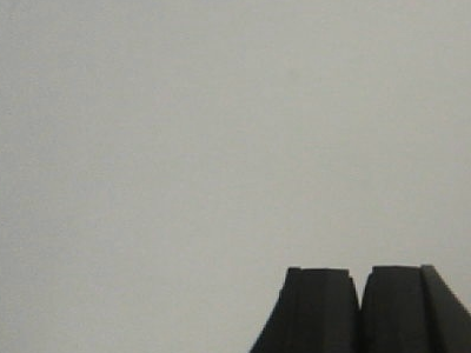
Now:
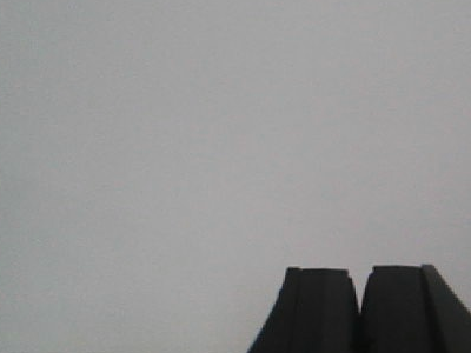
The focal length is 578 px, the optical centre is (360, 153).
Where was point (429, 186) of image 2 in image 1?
[408, 245]
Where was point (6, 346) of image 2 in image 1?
out of view
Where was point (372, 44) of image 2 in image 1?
[362, 128]
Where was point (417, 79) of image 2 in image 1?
[398, 156]
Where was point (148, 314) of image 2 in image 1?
out of view
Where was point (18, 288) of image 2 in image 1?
[47, 334]
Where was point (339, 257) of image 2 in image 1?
hidden
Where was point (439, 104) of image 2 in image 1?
[416, 176]
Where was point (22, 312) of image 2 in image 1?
out of view
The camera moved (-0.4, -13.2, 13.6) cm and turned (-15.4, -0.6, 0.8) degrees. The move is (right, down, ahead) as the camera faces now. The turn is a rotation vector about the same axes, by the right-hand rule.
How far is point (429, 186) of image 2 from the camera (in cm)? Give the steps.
Match in image 1: (408, 245)
Lens distortion: small
With the camera's turn undone = (408, 245) rotated by (15.4, 0.6, -0.8) degrees = (414, 88)
Disparity in y = 88 - 186 = -98 px
Pixels from centre = 88 - 153 = -65 px
Depth = (focal length * move down - pixels from centre * move ahead) / disparity = (578 * (-13.2) - (-65) * 13.6) / (-98) = (-7629.6 - (-884)) / (-98) = -6745.6 / (-98) = 68.8 cm
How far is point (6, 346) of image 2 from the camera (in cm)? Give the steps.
Match in image 1: out of view, so can't triangulate
Estimated depth ≈ 72.0 cm
